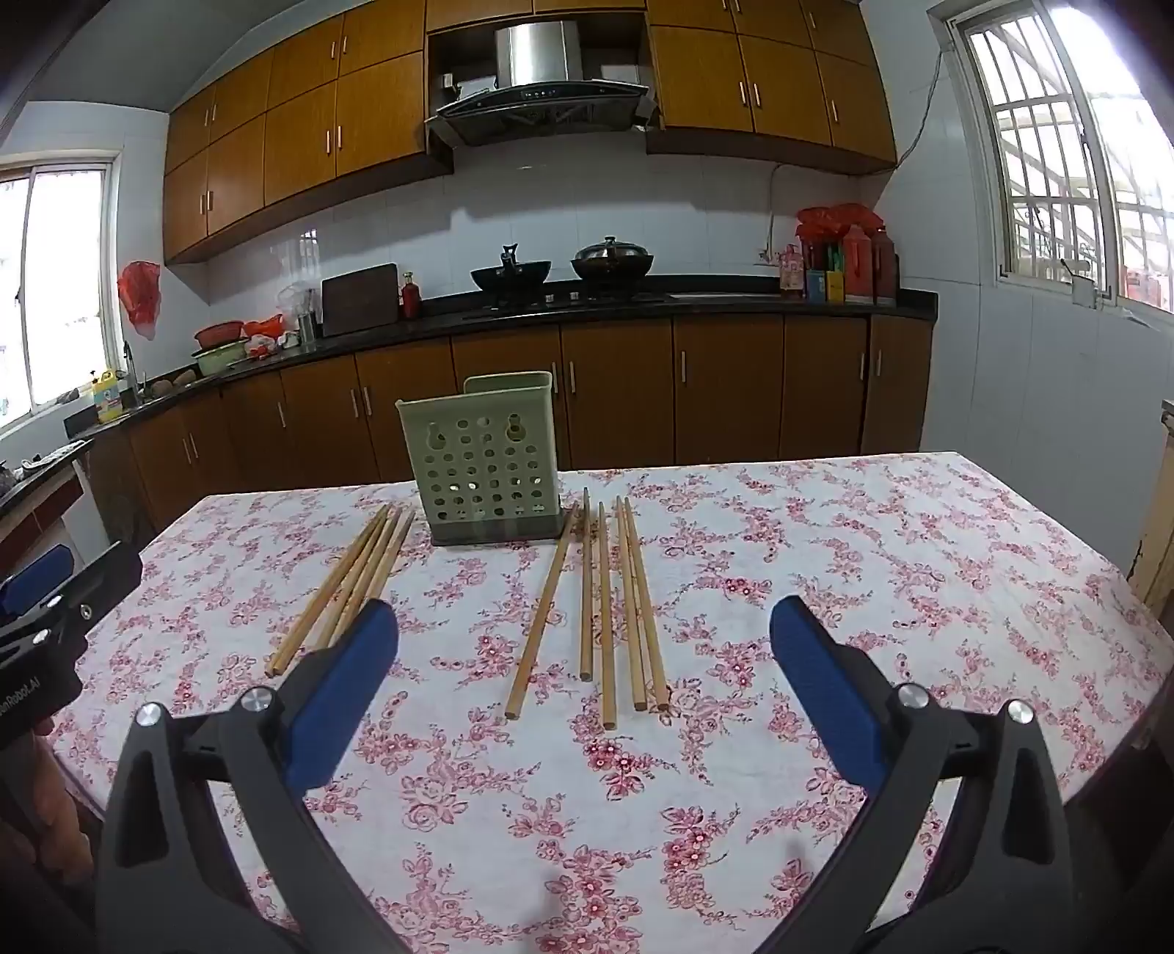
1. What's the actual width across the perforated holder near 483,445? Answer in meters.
About 0.126 meters, judging by the image.
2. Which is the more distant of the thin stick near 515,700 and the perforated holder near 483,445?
The perforated holder.
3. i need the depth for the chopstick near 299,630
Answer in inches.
Estimated at 11.3 inches.
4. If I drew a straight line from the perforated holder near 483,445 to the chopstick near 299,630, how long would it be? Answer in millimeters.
roughly 217 millimeters
